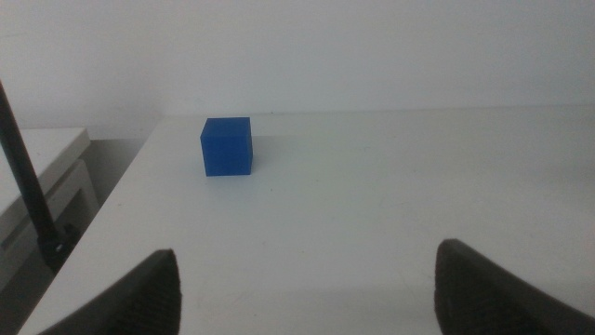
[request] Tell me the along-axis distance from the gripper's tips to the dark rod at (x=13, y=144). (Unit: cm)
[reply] About 30.3 centimetres, forward only.
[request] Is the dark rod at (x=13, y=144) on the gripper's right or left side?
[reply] Easy: left.
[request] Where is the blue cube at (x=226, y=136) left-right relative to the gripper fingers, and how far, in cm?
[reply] It comes to 8.2 centimetres to the left.
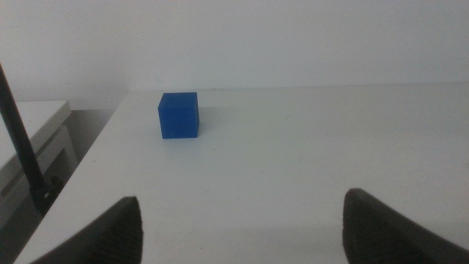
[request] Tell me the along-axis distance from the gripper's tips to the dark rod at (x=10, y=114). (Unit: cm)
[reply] About 30.3 centimetres, forward only.
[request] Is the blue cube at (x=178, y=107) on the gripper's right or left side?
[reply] Easy: left.
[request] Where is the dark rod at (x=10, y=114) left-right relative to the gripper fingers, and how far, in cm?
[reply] It comes to 28.6 centimetres to the left.
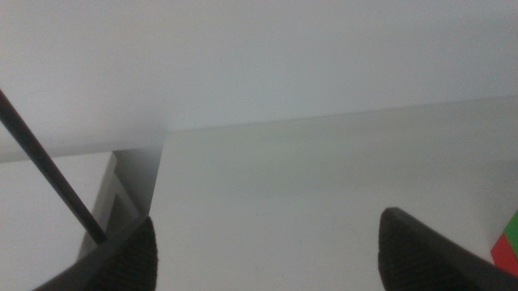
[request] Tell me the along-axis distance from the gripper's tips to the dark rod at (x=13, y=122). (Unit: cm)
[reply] About 27.4 centimetres, forward only.
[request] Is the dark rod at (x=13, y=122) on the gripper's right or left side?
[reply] Easy: left.
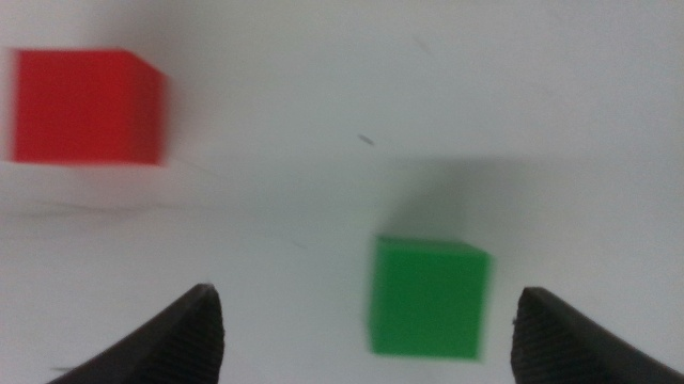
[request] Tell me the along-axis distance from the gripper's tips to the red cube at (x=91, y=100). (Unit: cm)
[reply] About 9.3 centimetres, forward only.
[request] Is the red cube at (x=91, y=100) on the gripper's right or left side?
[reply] Easy: left.
